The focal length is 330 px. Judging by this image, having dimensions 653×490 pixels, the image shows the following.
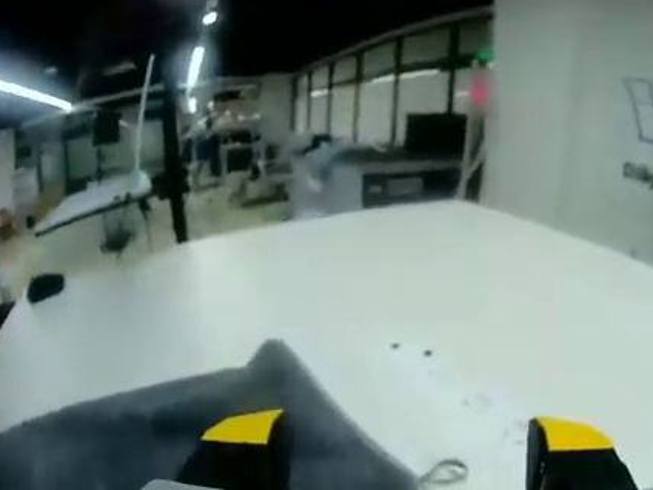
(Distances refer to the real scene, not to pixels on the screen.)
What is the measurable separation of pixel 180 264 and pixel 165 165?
0.30 meters

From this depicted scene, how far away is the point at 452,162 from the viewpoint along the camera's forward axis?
2.41 meters

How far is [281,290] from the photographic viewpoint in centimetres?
42.9

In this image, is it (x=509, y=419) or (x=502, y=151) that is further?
(x=502, y=151)

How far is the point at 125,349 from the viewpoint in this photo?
1.021 ft

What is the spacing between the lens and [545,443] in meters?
0.07

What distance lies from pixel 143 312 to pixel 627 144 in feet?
8.39

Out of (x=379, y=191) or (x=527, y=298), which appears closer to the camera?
(x=527, y=298)

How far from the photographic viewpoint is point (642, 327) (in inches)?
10.23

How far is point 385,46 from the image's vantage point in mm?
4059

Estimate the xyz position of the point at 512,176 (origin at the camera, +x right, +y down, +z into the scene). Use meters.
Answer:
(1.399, -0.562, 2.187)

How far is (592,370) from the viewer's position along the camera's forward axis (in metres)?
0.22

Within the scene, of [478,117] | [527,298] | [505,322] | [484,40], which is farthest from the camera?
[484,40]

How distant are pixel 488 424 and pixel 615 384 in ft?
0.48

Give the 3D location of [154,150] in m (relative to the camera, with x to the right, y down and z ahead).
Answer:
(-2.910, -1.568, 4.714)

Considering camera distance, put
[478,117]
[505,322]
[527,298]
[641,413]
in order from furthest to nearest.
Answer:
1. [478,117]
2. [527,298]
3. [505,322]
4. [641,413]

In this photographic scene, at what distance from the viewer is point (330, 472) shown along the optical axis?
16.0 centimetres

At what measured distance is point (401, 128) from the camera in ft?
13.40

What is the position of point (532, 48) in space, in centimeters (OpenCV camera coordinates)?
(141.8, -154.7, 176.7)

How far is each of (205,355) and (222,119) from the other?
4.25 m

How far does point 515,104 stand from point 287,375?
257.6 cm

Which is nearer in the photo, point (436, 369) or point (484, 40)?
point (436, 369)

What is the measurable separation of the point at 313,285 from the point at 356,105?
4988 mm
